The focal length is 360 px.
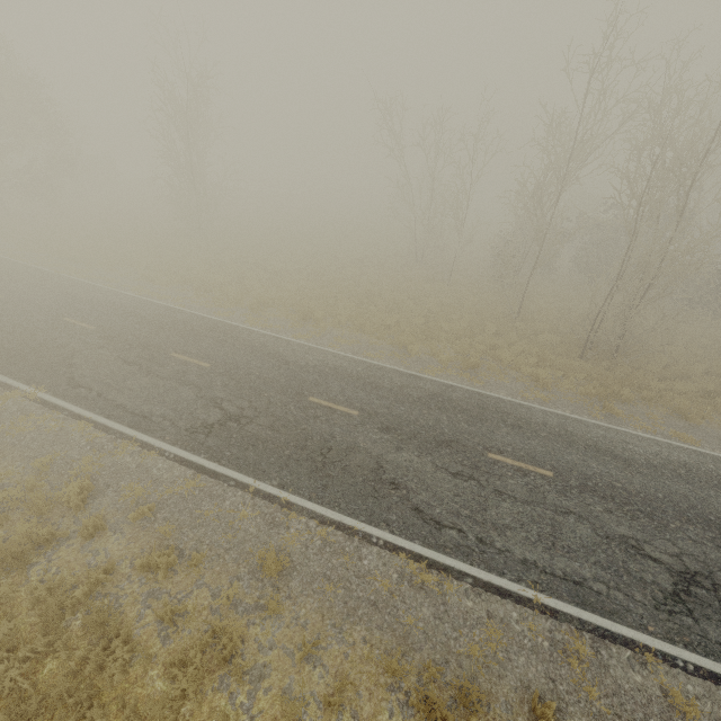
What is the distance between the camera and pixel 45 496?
7.84 metres

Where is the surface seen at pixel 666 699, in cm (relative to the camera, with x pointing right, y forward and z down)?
(522, 615, 577)

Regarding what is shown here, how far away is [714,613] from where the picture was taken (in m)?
7.26

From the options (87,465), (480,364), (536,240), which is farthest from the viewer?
(536,240)

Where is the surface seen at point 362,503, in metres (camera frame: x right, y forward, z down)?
(0.04, 8.77, 3.47)

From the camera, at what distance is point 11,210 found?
31.5m

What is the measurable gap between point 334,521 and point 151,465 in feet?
16.4

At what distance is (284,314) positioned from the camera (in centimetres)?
1816

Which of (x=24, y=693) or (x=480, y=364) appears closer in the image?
(x=24, y=693)

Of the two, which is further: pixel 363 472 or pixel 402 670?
pixel 363 472

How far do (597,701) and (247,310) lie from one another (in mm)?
17905

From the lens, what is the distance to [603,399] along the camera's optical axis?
14.1 metres

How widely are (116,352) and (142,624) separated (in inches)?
397

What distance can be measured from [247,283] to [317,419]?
1307 cm

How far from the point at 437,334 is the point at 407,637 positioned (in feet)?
42.9

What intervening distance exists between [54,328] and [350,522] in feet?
47.4

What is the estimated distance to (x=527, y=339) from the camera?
60.1 feet

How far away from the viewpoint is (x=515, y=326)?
20.2 meters

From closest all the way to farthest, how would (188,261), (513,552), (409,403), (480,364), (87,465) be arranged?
(513,552) → (87,465) → (409,403) → (480,364) → (188,261)

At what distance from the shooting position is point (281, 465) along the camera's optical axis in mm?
9523

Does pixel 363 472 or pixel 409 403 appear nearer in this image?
pixel 363 472

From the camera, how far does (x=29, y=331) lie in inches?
554
